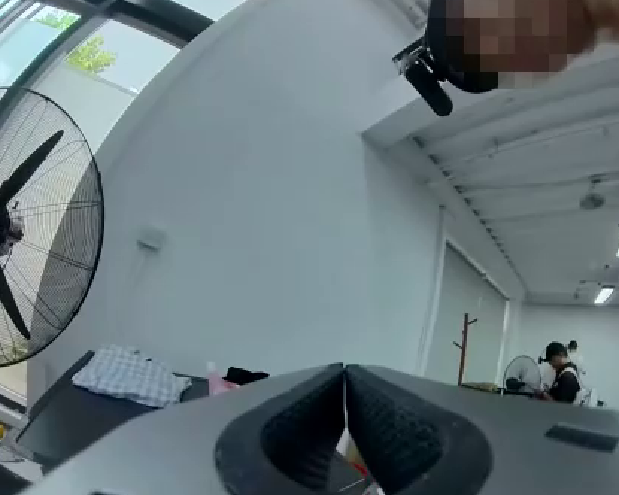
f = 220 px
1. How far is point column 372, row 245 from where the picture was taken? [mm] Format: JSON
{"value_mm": 1646}
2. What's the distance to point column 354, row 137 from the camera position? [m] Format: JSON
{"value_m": 1.609}
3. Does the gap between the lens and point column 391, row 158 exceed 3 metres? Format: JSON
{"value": false}
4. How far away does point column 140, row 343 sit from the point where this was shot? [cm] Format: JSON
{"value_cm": 87.5}
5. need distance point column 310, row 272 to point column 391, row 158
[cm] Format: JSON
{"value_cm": 127.1}
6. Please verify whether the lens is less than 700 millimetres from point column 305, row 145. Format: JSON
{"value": false}
